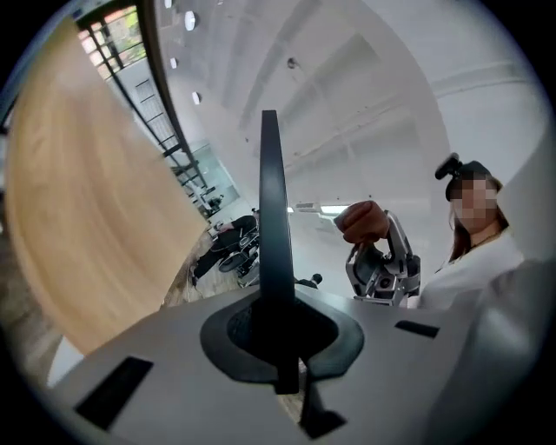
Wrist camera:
Input: Determine the additional camera distance of the surface at (241, 145) over the surface at (325, 129).
Output: My estimate is 3.38 m.
Input: Say the depth of the surface at (226, 156).
Output: 5.91 m or so.
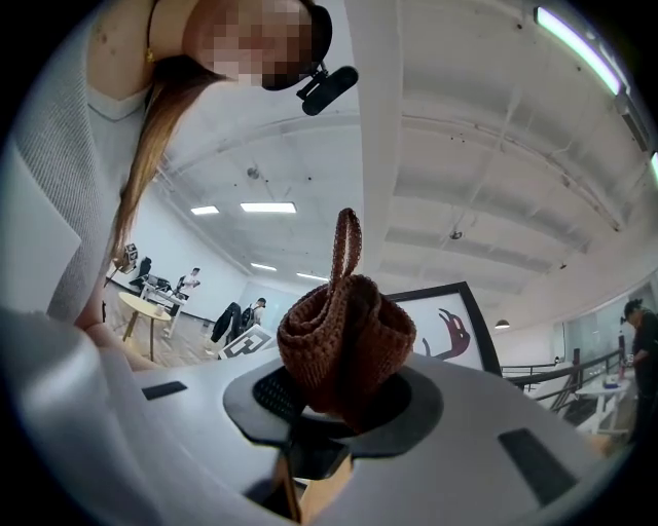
Input: Determine the additional camera distance of the surface at (465, 233) over the surface at (425, 168).
Output: My estimate is 0.90 m.
Input: Say the depth of the surface at (410, 157).
Output: 1.95 m or so.
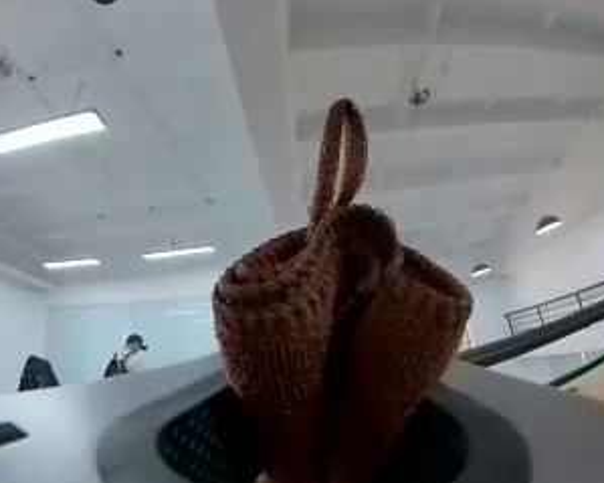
Input: Say the depth of the surface at (542, 98).
Output: 3.62 m or so.
